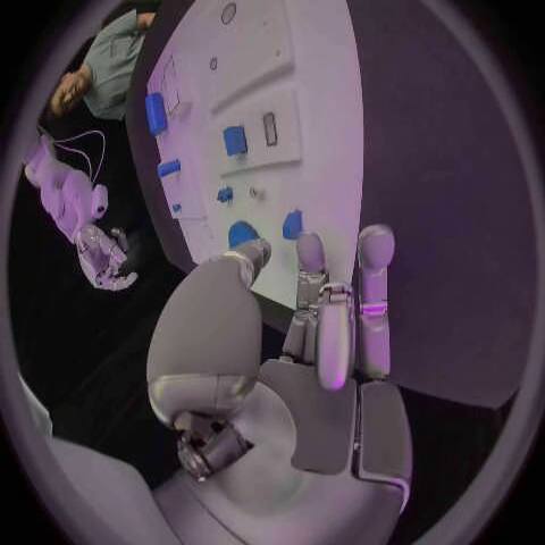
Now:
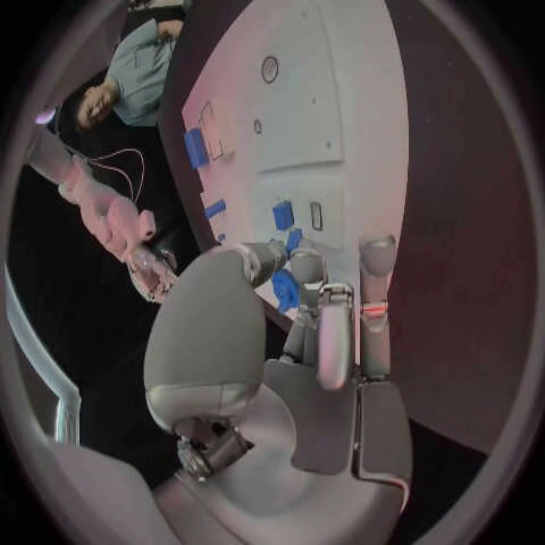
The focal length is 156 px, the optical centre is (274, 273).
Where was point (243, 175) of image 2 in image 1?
[198, 121]
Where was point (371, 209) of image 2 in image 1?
[328, 104]
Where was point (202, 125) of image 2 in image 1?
[163, 85]
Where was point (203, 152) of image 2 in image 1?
[162, 115]
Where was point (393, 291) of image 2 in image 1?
[367, 200]
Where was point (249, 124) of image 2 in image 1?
[206, 65]
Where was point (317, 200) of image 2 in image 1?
[269, 110]
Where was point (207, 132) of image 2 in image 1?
[167, 90]
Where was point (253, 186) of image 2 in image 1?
[207, 129]
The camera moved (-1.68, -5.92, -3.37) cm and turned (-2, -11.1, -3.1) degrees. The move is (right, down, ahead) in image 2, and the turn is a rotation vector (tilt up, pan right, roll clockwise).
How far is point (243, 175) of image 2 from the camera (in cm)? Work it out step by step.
Match in image 1: (198, 121)
Lens distortion: too large to triangulate
Estimated depth ≈ 19.4 cm
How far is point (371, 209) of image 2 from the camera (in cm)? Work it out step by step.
Match in image 1: (328, 104)
Lens distortion: too large to triangulate
Estimated depth ≈ 10.6 cm
